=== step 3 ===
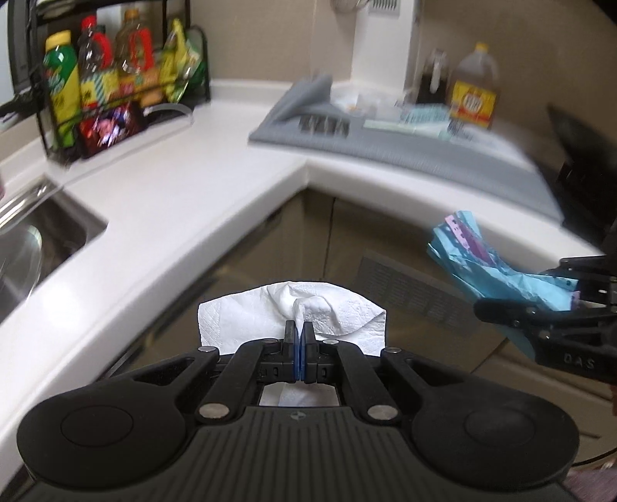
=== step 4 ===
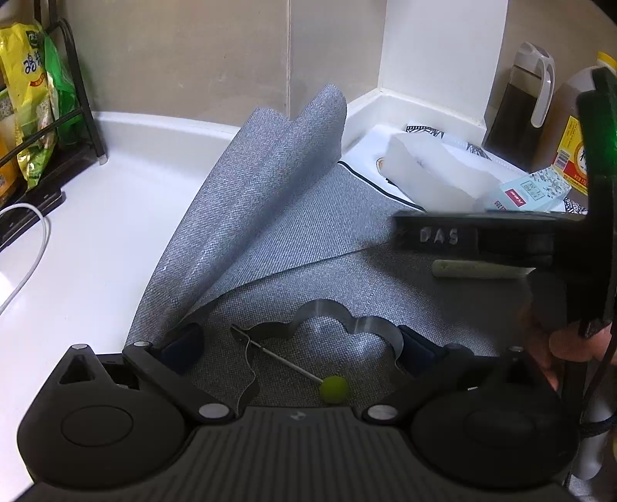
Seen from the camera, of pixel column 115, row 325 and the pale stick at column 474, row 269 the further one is the pale stick at column 474, row 269.
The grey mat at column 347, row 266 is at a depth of 18.3 cm.
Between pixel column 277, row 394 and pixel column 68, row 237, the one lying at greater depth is pixel column 68, row 237.
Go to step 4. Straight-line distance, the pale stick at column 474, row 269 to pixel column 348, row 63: 20.9 cm.
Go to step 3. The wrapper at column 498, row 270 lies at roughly 17.4 cm from the camera.
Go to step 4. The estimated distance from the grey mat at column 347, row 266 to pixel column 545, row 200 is 22.7 cm.
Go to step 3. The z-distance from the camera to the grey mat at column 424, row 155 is 38.2 cm.
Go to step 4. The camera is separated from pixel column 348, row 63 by 22.2 cm.
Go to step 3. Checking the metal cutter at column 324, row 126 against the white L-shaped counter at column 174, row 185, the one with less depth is the white L-shaped counter.
